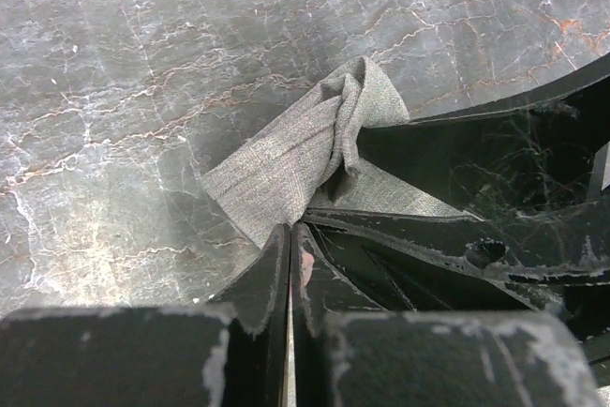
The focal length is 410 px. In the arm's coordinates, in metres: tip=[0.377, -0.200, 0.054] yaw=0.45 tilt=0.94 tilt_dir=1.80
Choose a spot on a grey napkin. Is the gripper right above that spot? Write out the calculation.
Grey napkin: pixel (264, 182)
Going straight down, the gripper lands at: (266, 225)
Error right in the image ≈ -0.009 m
Error up in the image ≈ 0.019 m
Image right, in the arm's axes = (cos(yaw), sin(yaw)) = (cos(0.45), sin(0.45)) = (0.900, 0.435)
Image up, in the arm's axes = (-sin(yaw), cos(yaw)) = (-0.435, 0.900)
Move = error right · image right + error up · image up = -0.009 · (0.900, 0.435) + 0.019 · (-0.435, 0.900) = (-0.016, 0.013) m
Target = tip + move = (0.377, -0.200) + (-0.016, 0.013) = (0.361, -0.187) m
Length of the move = √((-0.016)² + 0.013²) = 0.021 m
Lined up (within 0.02 m)? 0.021 ≥ 0.02, so no
